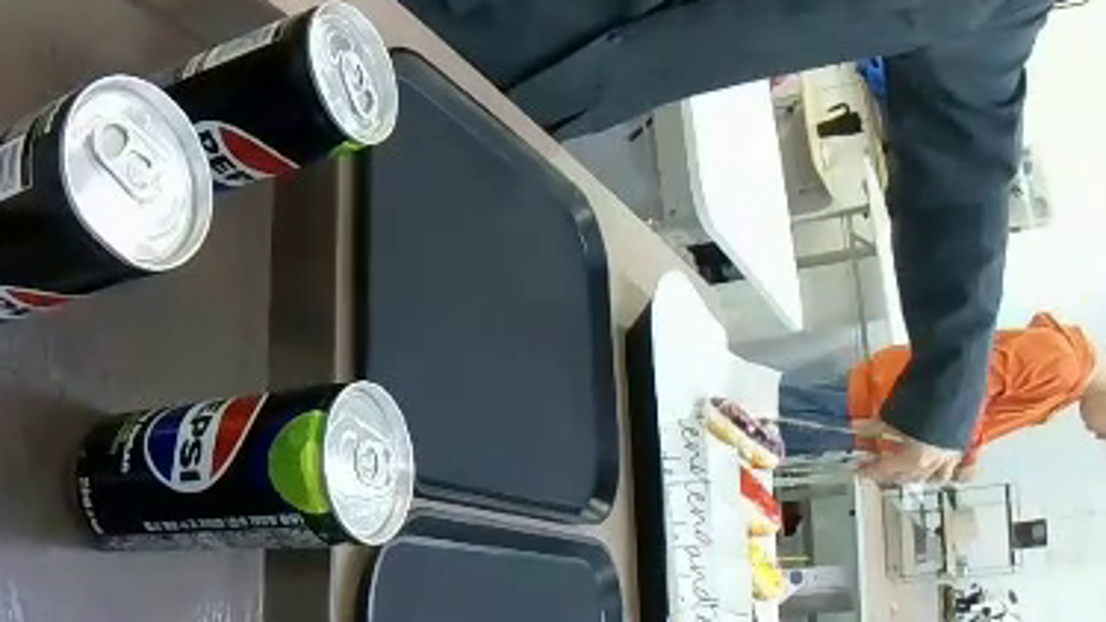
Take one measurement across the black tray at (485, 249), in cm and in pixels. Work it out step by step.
Physical size: about 26.4 cm
Opposite edges: (483, 111), (494, 508)
Size in the image = sqrt((494 - 483)^2 + (508 - 111)^2) = 397 px
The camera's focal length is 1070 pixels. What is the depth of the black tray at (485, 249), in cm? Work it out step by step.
Distance from the camera = focal length * physical size / size in the image = 1070 * 26.4 / 397 = 71.2 cm
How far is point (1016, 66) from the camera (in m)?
0.74
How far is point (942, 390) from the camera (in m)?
0.96
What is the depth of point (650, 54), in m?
0.74
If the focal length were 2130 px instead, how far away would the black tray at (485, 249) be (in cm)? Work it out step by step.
Distance from the camera = focal length * physical size / size in the image = 2130 * 26.4 / 397 = 141.6 cm
